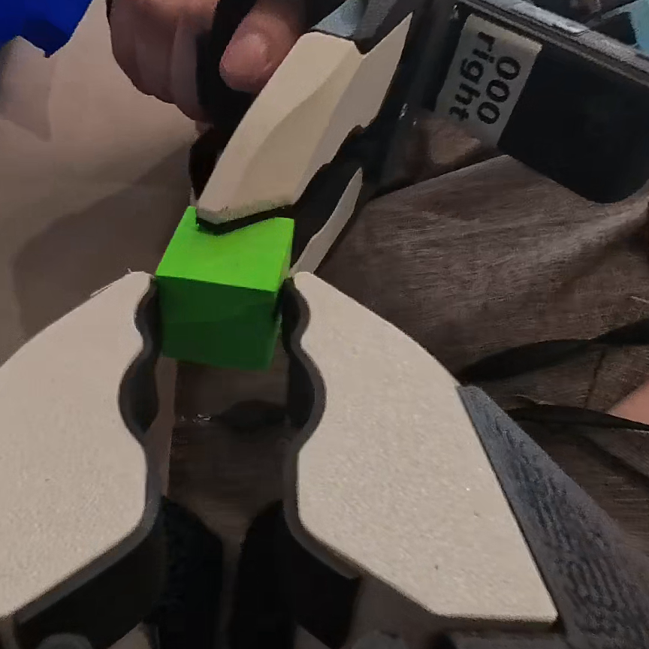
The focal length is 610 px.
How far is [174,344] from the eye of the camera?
130mm

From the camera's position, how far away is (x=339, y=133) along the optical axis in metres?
0.154

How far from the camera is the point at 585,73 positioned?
21.1cm

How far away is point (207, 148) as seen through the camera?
7.51 inches

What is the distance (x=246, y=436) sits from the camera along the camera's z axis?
0.427 meters

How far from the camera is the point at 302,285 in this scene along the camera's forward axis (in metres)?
0.120

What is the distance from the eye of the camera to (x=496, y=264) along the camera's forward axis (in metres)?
0.386

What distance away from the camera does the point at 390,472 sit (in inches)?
3.20
